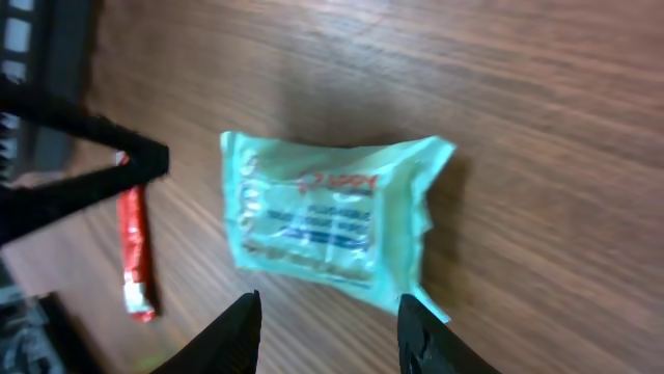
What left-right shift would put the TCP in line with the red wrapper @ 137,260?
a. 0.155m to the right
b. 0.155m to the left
b.
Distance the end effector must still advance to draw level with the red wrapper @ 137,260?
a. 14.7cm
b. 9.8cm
a.
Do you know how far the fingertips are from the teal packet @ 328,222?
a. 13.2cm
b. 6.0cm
b.
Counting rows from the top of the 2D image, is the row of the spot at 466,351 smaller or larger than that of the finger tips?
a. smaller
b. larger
b.
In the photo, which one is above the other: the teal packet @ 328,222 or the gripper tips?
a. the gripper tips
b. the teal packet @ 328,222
b.
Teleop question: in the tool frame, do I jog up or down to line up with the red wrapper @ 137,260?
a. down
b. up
a.
